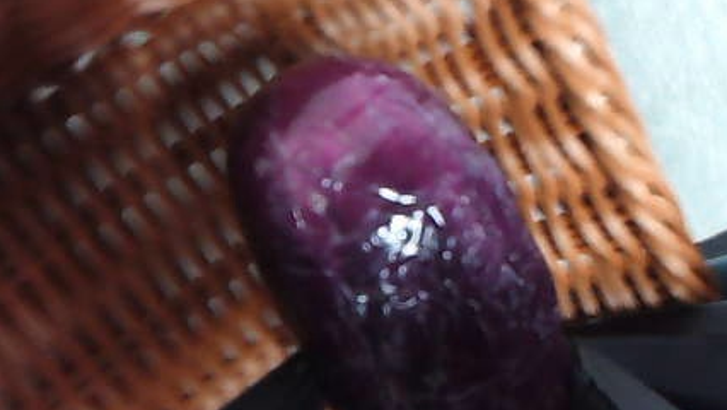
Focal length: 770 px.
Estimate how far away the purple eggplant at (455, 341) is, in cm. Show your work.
Real span ≈ 3.6 cm
Endpoints: (334, 397), (554, 296)
Span in the image = √((554 − 334)² + (397 − 296)²) = 242 px
Depth = focal length × real span ÷ span in the image = 770 × 3.6 ÷ 242 = 11.5 cm
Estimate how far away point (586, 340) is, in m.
0.163
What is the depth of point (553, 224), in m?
0.180
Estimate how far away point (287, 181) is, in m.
0.102
